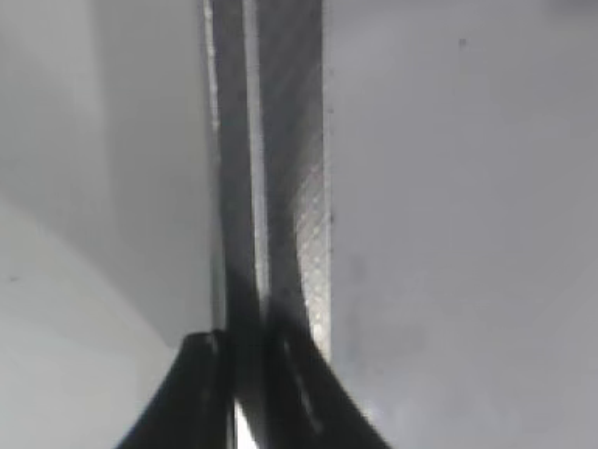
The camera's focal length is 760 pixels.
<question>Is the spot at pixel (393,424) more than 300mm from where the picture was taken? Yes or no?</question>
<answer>No.</answer>
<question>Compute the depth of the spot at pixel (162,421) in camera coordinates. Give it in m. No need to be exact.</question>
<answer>Around 0.09m.</answer>
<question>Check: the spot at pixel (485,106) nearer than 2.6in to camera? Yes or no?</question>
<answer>No.</answer>
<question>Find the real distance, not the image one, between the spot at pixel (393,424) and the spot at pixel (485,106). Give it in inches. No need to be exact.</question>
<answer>2in</answer>
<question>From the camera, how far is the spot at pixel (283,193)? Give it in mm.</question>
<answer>Its depth is about 114mm.</answer>
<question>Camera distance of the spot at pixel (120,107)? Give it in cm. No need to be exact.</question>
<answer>Somewhere near 11cm.</answer>
